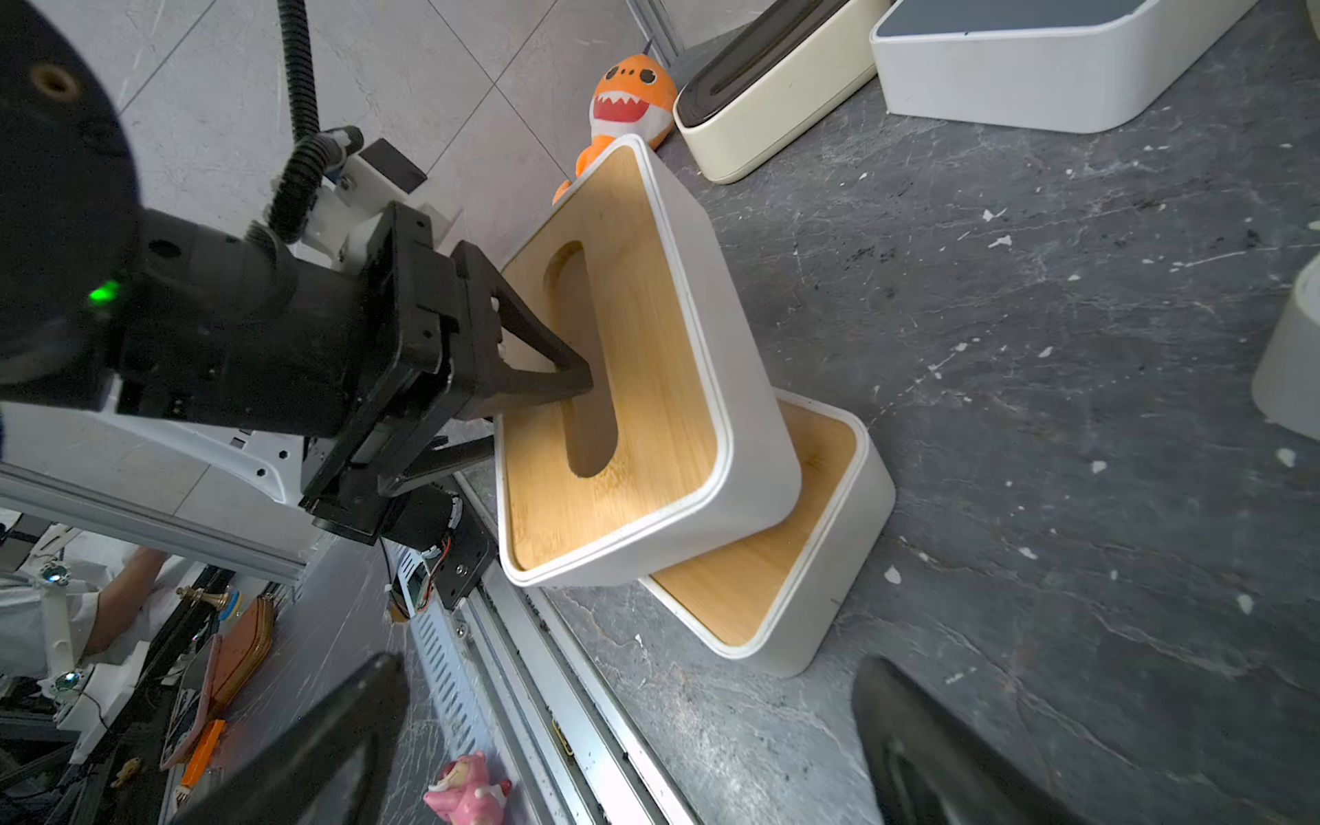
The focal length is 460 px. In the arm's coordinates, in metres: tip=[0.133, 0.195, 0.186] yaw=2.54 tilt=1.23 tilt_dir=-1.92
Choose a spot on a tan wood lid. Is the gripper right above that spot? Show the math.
Tan wood lid: pixel (643, 371)
Going straight down, the gripper lands at: (868, 753)
Offset right in the picture ~ -0.011 m
Offset up in the picture ~ 0.101 m
Picture right, in the arm's axes = (cos(yaw), sin(yaw)) = (cos(2.54), sin(2.54)) = (-0.824, 0.566)
Picture up, in the arm's axes = (-sin(yaw), cos(yaw)) = (-0.566, -0.824)
Move = offset right * picture right + offset up * picture up = -0.011 * (-0.824, 0.566) + 0.101 * (-0.566, -0.824) = (-0.048, -0.089) m
New position = tip + move = (0.133, 0.195) + (-0.048, -0.089) = (0.085, 0.106) m
Length of the move = sqrt((-0.048)**2 + (-0.089)**2) = 0.101 m
Lined up (within 0.02 m)? 0.101 >= 0.02, so no
